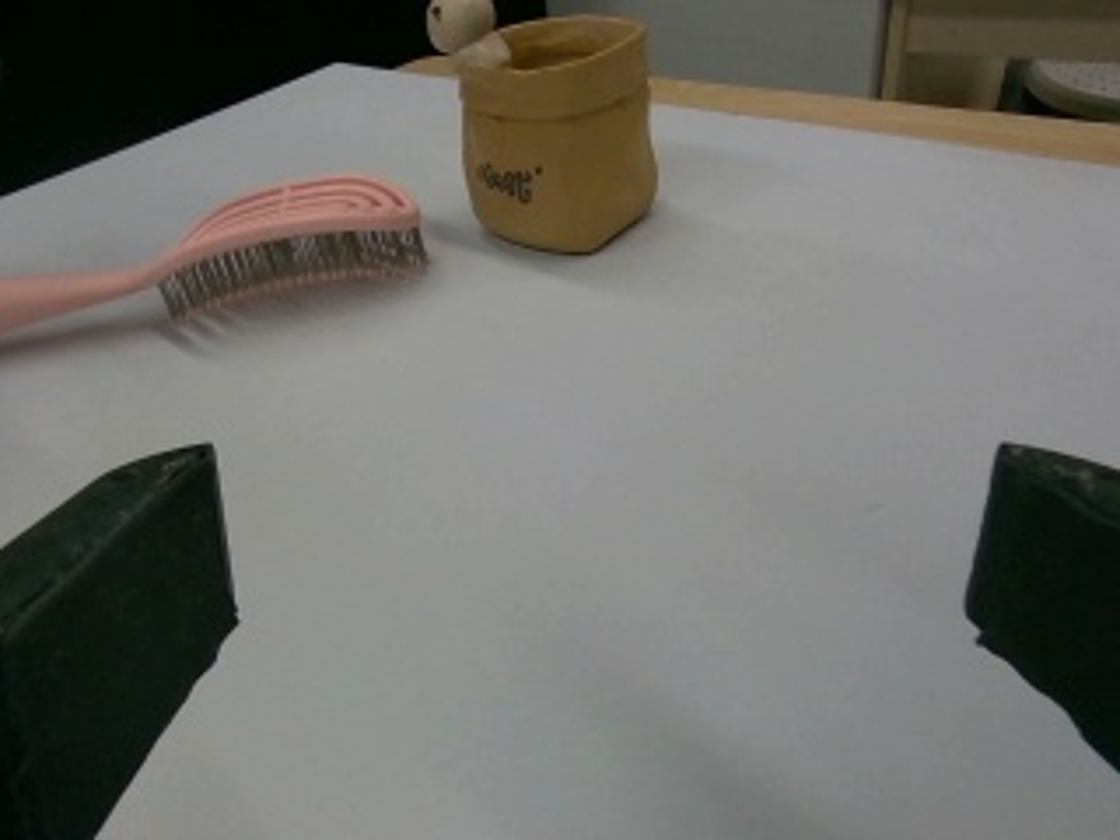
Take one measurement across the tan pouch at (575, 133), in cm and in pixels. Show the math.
Physical span: about 7.4 cm
Edge pixels: (465, 142), (646, 128)
Apparent span = sqrt((646 - 465)^2 + (142 - 128)^2) = 182 px
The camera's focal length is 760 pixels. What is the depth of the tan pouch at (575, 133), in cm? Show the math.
Depth = focal length * physical span / apparent span = 760 * 7.4 / 182 = 30.9 cm
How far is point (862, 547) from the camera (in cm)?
18.4
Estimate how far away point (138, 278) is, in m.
0.326
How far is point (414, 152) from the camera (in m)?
0.458
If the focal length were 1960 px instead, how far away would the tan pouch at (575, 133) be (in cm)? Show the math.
Depth = focal length * physical span / apparent span = 1960 * 7.4 / 182 = 79.7 cm
